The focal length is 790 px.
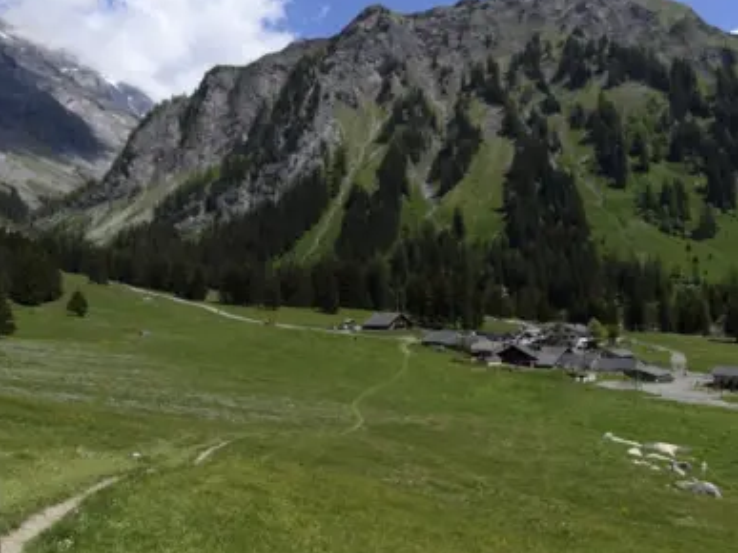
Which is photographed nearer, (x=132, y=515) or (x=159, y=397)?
(x=132, y=515)

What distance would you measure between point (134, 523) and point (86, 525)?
1.39 meters

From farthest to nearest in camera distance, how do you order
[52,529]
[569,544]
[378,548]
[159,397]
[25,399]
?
[159,397] → [25,399] → [569,544] → [378,548] → [52,529]

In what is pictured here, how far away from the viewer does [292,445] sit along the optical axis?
60523 millimetres

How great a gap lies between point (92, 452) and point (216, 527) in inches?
884

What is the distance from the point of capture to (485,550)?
3032cm

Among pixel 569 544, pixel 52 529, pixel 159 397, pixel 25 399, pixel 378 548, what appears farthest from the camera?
pixel 159 397

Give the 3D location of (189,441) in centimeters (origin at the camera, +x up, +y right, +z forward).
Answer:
(-1181, -1280, 5477)

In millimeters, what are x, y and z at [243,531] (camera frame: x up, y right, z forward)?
(-7957, -3936, 24065)

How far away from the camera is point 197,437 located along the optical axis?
5679 centimetres

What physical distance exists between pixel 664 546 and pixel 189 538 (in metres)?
26.4

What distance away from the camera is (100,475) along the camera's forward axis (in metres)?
33.5

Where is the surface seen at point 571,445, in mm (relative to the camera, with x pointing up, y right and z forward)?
(-16295, 19152, 77839)

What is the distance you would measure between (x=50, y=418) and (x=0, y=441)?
32.8 feet

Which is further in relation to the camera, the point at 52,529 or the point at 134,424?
the point at 134,424

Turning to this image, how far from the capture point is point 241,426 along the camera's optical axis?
67.1m

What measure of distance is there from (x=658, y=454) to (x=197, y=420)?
4271 centimetres

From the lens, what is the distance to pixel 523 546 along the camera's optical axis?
107ft

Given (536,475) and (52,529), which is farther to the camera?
(536,475)

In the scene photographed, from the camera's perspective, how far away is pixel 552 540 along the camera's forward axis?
117 ft

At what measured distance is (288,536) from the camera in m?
25.1

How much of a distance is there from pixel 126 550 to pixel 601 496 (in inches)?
1716

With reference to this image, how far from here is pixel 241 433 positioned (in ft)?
206
